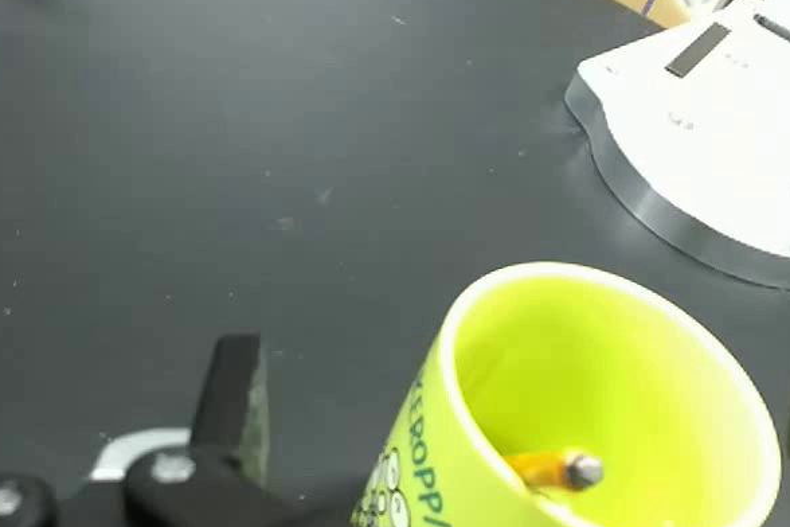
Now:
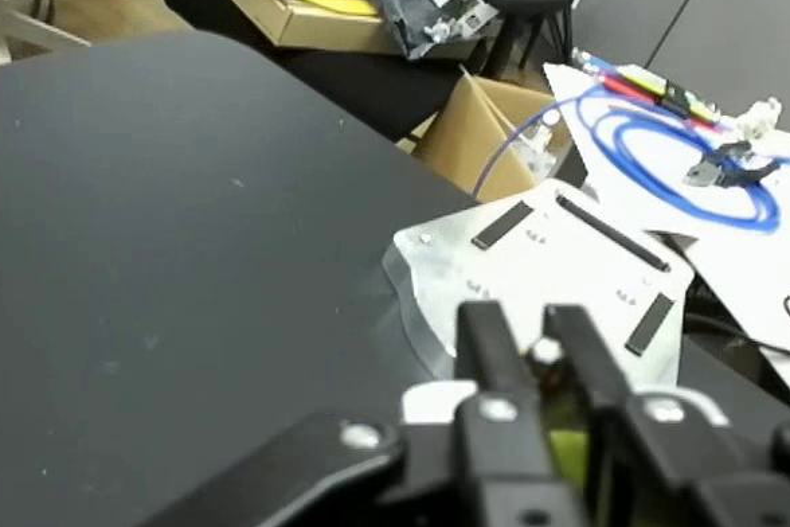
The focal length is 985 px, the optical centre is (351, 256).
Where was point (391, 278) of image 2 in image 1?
[577, 115]
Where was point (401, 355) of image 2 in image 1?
[596, 197]
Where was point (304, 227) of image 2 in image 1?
[473, 65]
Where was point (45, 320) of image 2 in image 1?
[207, 176]
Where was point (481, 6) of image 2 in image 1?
out of view
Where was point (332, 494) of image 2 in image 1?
on the gripper
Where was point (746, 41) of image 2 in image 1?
out of view
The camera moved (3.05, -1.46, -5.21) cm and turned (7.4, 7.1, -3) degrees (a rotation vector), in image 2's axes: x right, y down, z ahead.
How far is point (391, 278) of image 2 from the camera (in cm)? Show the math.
Same point in image 1: (577, 115)
Lens distortion: small
Without the rotation = (577, 115) rotated by (-7.4, -7.1, 3) degrees = (453, 253)
Shift in x = 453 − 391 = 62 px
Pixels from centre = 453 − 351 = 102 px
Depth = (focal length × move right − pixels from centre × move ahead) ÷ shift = (985 × 3.05 − 102 × (-5.21)) ÷ 62 = (3004.25 − (-531.42)) ÷ 62 = 3535.67 ÷ 62 = 57.0 cm
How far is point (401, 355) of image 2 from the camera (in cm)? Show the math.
Same point in image 1: (596, 197)
Lens distortion: small
Without the rotation = (596, 197) rotated by (-7.4, -7.1, 3) degrees = (469, 334)
Shift in x = 469 − 401 = 68 px
Pixels from centre = 469 − 351 = 118 px
Depth = (focal length × move right − pixels from centre × move ahead) ÷ shift = (985 × 3.05 − 118 × (-5.21)) ÷ 68 = (3004.25 − (-614.78)) ÷ 68 = 3619.03 ÷ 68 = 53.2 cm
